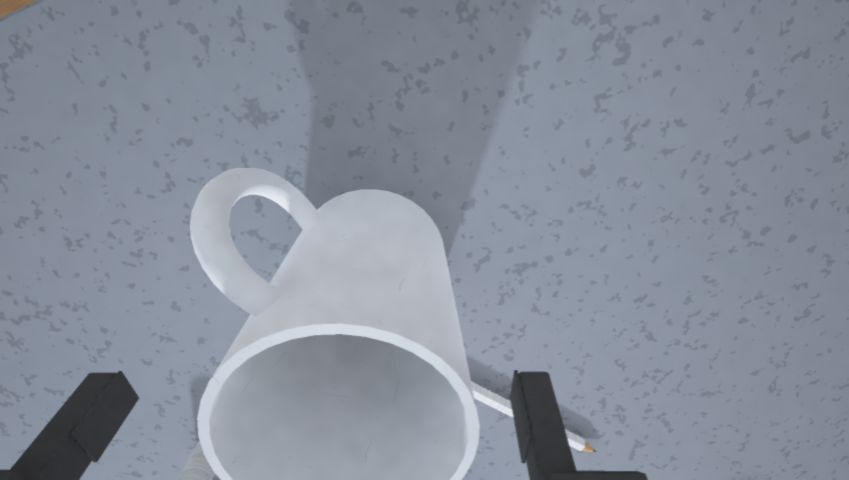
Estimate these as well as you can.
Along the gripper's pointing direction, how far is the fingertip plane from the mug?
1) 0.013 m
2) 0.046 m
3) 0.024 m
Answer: 2
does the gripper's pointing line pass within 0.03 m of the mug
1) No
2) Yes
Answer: 1
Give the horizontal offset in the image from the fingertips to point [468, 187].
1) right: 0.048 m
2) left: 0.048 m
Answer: 1
